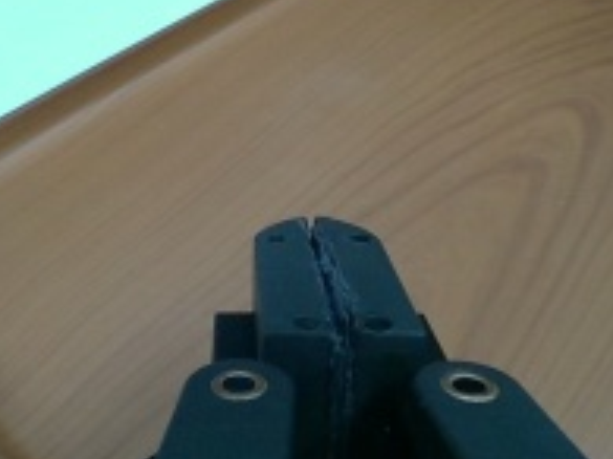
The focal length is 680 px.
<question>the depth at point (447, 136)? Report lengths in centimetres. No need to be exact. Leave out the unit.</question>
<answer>27</answer>
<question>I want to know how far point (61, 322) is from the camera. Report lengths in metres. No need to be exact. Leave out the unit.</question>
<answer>0.20</answer>
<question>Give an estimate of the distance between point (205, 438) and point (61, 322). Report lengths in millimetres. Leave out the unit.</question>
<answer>151</answer>
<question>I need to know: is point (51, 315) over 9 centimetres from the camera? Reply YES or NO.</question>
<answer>YES.</answer>
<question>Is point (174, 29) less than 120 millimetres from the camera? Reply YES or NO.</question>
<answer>NO.</answer>
